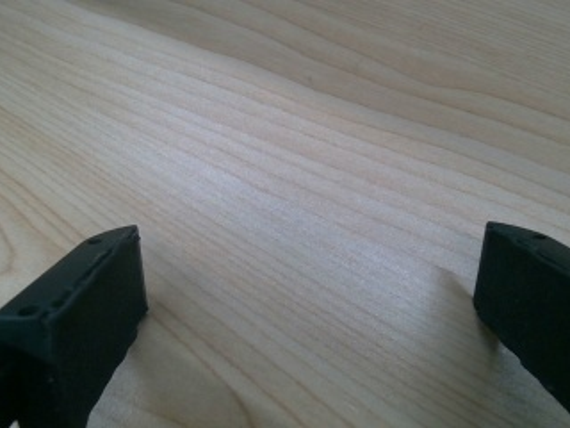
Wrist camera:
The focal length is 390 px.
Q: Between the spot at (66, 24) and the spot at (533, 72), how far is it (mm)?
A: 179
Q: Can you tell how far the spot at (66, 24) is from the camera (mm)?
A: 151
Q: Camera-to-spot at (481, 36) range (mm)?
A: 151
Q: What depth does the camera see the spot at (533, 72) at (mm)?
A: 142
